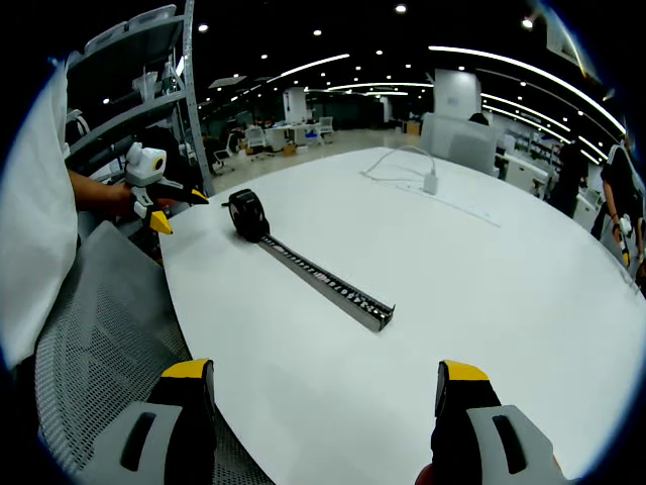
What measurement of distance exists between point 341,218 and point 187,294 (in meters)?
0.292

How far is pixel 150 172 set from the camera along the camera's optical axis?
261 millimetres

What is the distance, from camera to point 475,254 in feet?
0.949

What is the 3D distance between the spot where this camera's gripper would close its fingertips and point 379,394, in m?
0.080

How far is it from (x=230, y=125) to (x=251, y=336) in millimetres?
5887

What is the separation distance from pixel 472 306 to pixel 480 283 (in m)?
0.050

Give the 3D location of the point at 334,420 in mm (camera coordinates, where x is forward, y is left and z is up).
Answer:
(141, -8, -137)

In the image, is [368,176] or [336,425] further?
[368,176]

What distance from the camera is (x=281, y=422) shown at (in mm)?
140

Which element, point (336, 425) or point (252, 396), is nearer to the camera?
point (336, 425)

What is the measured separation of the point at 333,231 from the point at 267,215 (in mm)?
153

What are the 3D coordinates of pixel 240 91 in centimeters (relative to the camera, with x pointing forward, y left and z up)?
(404.6, 222.1, 436.6)

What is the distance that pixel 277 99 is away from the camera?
4491 millimetres

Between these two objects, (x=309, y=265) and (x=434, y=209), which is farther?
(x=434, y=209)

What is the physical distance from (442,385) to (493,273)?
0.874 ft

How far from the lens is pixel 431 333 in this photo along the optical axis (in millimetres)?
198

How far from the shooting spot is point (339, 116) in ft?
16.316

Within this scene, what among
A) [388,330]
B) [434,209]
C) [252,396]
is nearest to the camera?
[252,396]

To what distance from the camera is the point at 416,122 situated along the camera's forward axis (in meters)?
4.236

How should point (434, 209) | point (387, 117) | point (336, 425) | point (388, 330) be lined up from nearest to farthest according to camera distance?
point (336, 425) < point (388, 330) < point (434, 209) < point (387, 117)

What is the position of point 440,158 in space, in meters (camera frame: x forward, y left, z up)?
(0.962, -0.635, 0.546)

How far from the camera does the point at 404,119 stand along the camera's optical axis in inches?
175.89

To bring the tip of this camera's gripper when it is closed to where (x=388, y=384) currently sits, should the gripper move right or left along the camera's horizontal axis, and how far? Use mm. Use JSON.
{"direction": "right", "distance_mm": 53}

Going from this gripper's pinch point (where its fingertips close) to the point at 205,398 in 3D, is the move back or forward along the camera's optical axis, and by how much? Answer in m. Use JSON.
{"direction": "back", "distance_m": 0.057}

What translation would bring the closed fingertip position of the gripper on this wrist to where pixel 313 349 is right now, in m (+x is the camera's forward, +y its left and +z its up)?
(0.074, 0.016, -0.029)

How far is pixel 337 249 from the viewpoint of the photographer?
1.053 feet

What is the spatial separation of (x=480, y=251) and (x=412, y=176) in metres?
0.359
